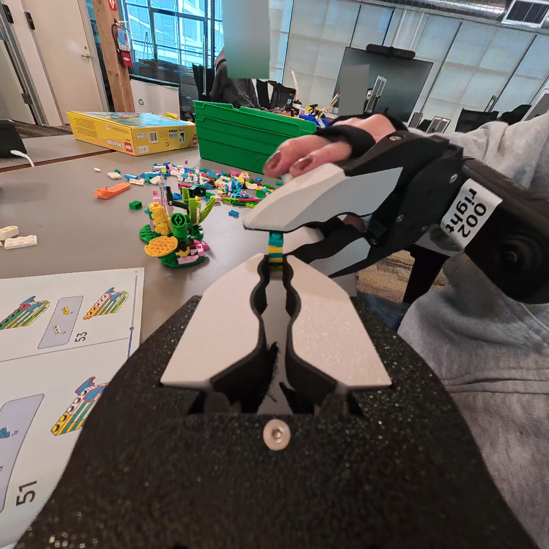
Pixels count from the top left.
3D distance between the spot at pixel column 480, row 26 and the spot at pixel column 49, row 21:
718 cm
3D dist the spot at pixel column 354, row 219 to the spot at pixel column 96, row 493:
19 cm
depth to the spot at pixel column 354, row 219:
18 cm
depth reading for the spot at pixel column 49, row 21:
308 cm
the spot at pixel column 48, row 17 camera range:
306 cm
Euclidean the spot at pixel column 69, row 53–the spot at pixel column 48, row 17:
37 cm
